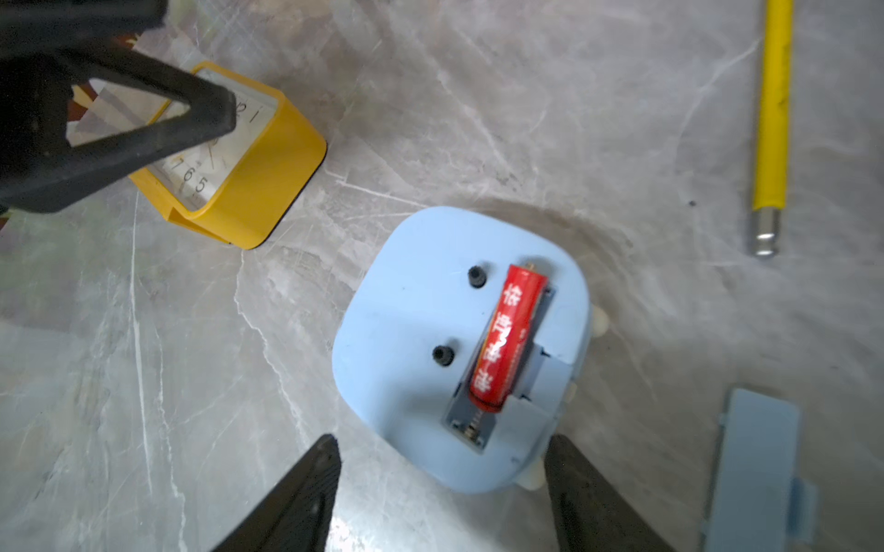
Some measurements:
A list sorted from nearest to farthest from the camera puts the yellow clock before the light blue alarm. Is that order wrong or correct?
A. wrong
B. correct
A. wrong
After giving the photo a quarter turn to the left, is the gripper above or below the yellow clock?
A. below
B. above
B. above
Moving a pointer rightward across the image, is the light blue alarm reached after the yellow clock?
A. no
B. yes
B. yes
If a sonar at the camera pinged, whose echo would come back first, the red battery at 506,340 or the yellow clock?
A. the red battery
B. the yellow clock
A. the red battery
With y measured upward from the image's bottom edge, is the y of the light blue alarm less than the y of the yellow clock?
A. no
B. yes
B. yes
